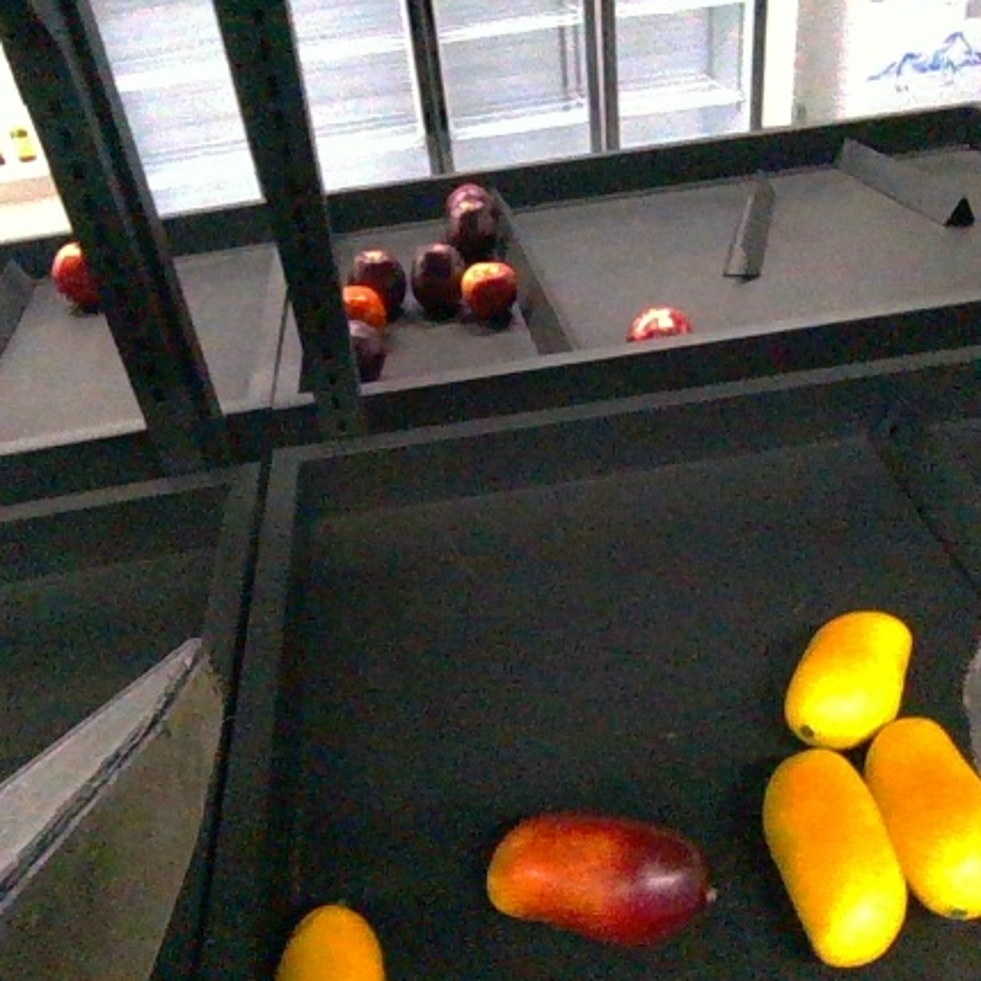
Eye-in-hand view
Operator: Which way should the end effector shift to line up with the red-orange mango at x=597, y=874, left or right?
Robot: Right.
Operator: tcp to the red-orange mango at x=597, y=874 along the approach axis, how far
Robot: 23.7 cm.
